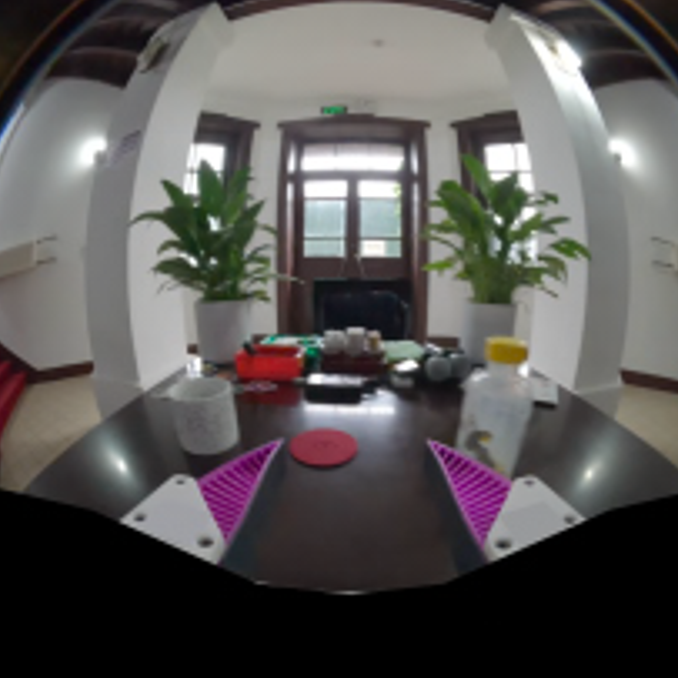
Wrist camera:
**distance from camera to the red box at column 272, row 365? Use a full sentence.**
The red box at column 272, row 365 is at a depth of 0.585 m.

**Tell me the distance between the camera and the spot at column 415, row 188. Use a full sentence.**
From the lens, the spot at column 415, row 188 is about 3.183 m away.

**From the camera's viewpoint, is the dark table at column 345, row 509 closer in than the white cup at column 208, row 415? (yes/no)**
Yes.

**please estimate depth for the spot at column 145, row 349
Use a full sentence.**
The picture puts the spot at column 145, row 349 at a depth of 1.172 m.

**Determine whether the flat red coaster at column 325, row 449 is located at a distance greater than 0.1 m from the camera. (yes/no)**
Yes.

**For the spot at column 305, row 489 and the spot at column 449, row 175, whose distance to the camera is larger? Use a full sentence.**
Of the spot at column 305, row 489 and the spot at column 449, row 175, the camera is farther from the spot at column 449, row 175.

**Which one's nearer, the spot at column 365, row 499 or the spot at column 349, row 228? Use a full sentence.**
Depth-wise, of the spot at column 365, row 499 and the spot at column 349, row 228, the nearer is the spot at column 365, row 499.

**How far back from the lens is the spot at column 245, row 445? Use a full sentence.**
The z-distance from the camera to the spot at column 245, row 445 is 0.360 m.

